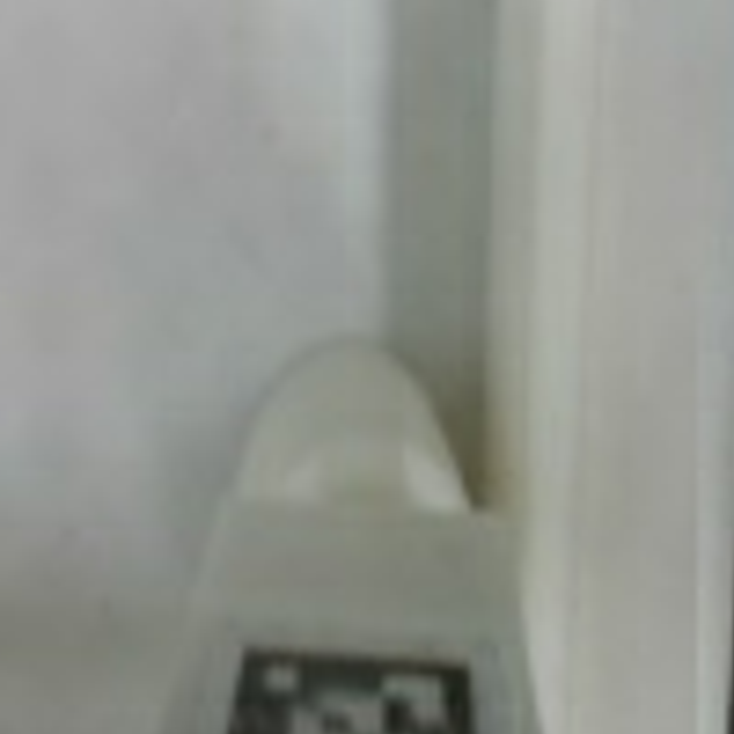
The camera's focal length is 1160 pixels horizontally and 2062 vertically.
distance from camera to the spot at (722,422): 140mm
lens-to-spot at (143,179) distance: 155mm
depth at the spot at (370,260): 160mm
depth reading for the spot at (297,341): 161mm
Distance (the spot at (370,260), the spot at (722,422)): 48mm
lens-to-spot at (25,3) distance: 150mm
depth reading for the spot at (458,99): 159mm
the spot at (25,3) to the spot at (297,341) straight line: 44mm
